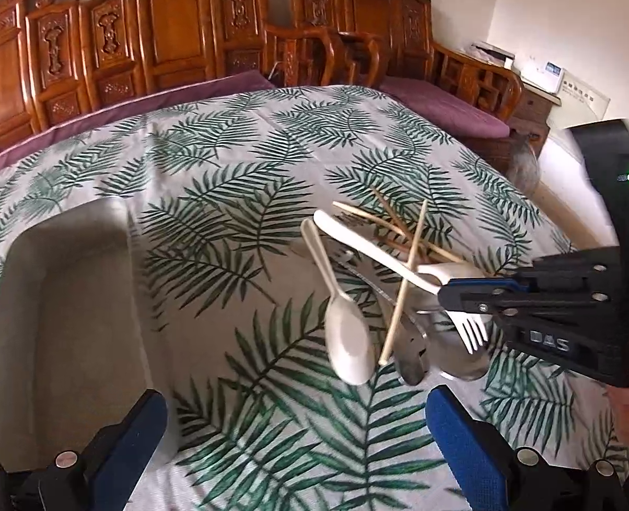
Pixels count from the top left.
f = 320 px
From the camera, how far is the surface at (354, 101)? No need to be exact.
Approximately 58 centimetres.
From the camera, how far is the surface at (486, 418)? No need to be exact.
Approximately 18 centimetres.
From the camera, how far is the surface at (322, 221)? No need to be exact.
Approximately 28 centimetres.
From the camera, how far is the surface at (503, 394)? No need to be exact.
Approximately 19 centimetres.
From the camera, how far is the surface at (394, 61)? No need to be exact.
Approximately 125 centimetres.
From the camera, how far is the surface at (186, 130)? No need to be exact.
Approximately 44 centimetres.
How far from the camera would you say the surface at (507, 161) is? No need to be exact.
It's roughly 110 centimetres from the lens.
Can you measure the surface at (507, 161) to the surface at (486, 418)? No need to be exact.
The distance is about 125 centimetres.
